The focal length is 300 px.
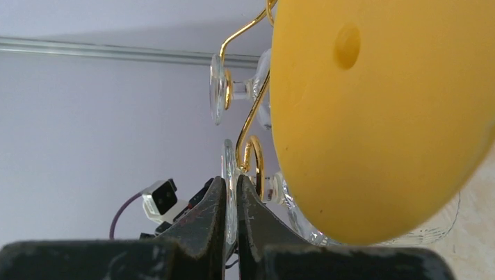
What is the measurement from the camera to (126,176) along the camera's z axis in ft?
2.784

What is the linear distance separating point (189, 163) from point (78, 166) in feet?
1.001

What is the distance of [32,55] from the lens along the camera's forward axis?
2.669 feet

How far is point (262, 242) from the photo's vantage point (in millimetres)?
72

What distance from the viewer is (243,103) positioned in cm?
92.4

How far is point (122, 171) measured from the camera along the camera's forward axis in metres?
0.847

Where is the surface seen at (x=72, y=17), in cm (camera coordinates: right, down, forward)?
(-38.3, -26.8, 64.4)

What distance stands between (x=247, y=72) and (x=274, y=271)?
924 mm

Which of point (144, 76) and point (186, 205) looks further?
point (144, 76)

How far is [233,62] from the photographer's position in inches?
35.77

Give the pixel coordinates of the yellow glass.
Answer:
(378,110)

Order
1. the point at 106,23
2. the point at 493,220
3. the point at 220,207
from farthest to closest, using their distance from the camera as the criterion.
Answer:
the point at 106,23
the point at 493,220
the point at 220,207

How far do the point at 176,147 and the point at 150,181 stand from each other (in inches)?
4.80

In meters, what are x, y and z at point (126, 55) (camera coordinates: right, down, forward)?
(-0.347, -0.240, 0.849)

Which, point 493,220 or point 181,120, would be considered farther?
point 181,120

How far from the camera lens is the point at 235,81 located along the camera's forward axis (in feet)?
2.960

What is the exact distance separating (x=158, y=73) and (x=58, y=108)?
0.289 m

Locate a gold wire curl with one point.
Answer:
(254, 157)

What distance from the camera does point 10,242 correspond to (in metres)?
0.786
